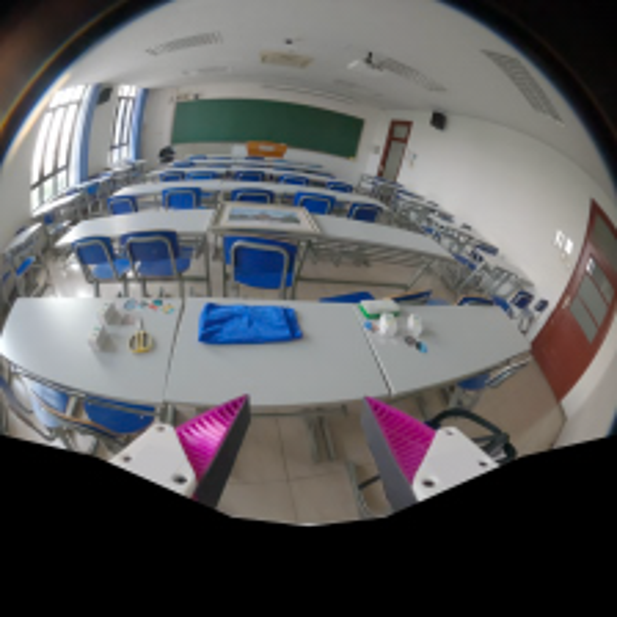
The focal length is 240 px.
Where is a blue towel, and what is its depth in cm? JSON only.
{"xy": [249, 326], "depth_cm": 70.0}
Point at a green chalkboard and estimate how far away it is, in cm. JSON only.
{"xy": [268, 122], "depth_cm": 516.9}
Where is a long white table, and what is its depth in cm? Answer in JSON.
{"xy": [304, 364], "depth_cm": 65.5}
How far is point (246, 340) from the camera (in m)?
0.66
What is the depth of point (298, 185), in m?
2.66
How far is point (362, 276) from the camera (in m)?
2.75
